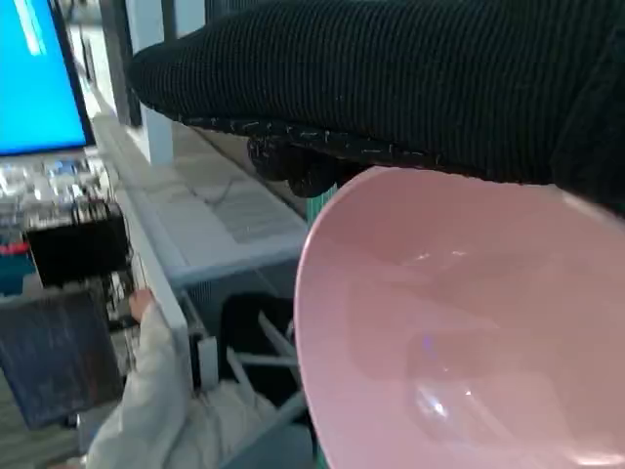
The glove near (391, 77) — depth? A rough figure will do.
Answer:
Roughly 6 cm.
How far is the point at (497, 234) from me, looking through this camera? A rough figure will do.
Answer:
Roughly 13 cm.
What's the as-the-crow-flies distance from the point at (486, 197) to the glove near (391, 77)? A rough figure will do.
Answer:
Roughly 8 cm.
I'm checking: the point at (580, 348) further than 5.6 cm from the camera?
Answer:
Yes.
